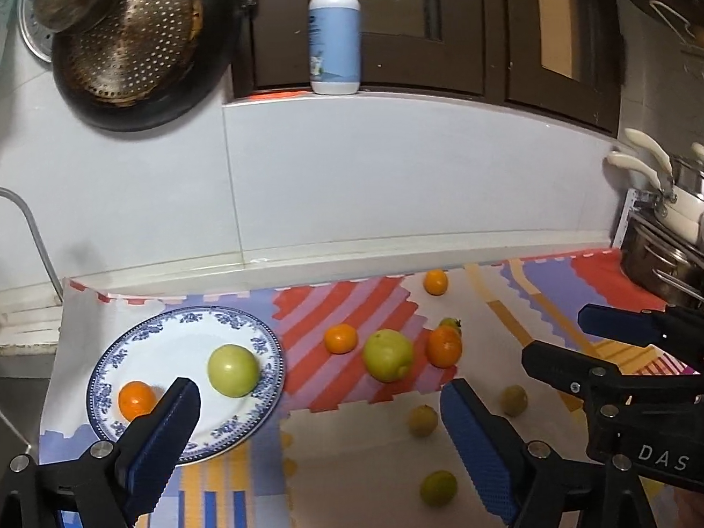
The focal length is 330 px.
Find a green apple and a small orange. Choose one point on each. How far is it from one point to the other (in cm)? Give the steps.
Green apple: pixel (232, 367), depth ≈ 27.8 cm
Small orange: pixel (340, 340), depth ≈ 33.2 cm
Offset across the image ≈ 9.9 cm
Depth offset = 33.2 - 27.8 = 5.4 cm
Total distance = sqrt(offset across the image^2 + depth offset^2) = sqrt(9.9^2 + 5.4^2) = 11.3 cm
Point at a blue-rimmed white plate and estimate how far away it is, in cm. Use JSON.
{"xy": [173, 345], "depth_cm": 35.5}
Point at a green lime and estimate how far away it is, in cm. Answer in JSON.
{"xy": [438, 487], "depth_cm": 19.3}
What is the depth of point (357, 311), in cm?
40.1
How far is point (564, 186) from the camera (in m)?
0.418
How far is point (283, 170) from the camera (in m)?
0.363
